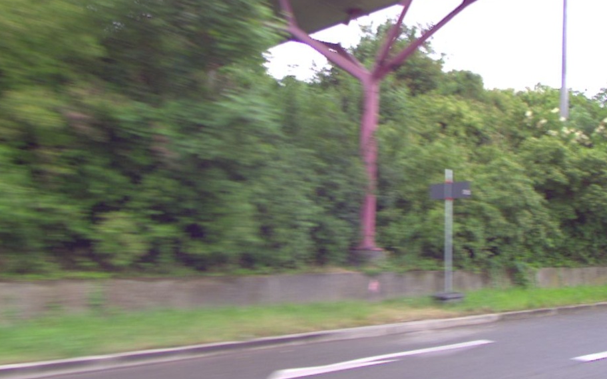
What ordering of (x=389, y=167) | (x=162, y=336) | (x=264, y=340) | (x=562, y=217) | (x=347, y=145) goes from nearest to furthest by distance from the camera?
(x=162, y=336), (x=264, y=340), (x=389, y=167), (x=347, y=145), (x=562, y=217)

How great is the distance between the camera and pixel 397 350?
948 cm

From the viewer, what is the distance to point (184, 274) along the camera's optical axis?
11.5 m

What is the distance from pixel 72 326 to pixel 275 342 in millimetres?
2902

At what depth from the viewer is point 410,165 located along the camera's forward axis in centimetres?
1724

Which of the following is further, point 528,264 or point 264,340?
point 528,264

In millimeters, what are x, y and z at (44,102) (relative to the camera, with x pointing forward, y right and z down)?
(10122, -4009, -1292)

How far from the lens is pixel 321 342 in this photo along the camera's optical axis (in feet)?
33.4

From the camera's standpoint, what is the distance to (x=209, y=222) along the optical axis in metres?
12.0

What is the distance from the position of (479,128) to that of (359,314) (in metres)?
12.1

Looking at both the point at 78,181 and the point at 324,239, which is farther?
the point at 324,239

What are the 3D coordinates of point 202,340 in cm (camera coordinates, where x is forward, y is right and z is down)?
(912, -142, 204)

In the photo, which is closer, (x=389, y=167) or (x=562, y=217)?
(x=389, y=167)

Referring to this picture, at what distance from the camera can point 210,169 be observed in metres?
12.1

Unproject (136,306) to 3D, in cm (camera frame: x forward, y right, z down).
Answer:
(1064, -276, 186)

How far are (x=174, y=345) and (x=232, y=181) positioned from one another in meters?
4.36

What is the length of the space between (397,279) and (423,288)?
0.98 m

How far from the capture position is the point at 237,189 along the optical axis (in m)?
12.2

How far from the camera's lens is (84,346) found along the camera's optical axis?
8228mm

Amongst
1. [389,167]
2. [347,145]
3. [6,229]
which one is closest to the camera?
[6,229]

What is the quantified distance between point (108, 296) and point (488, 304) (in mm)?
8163

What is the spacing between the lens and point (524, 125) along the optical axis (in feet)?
84.0

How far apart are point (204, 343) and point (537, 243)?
1329 centimetres
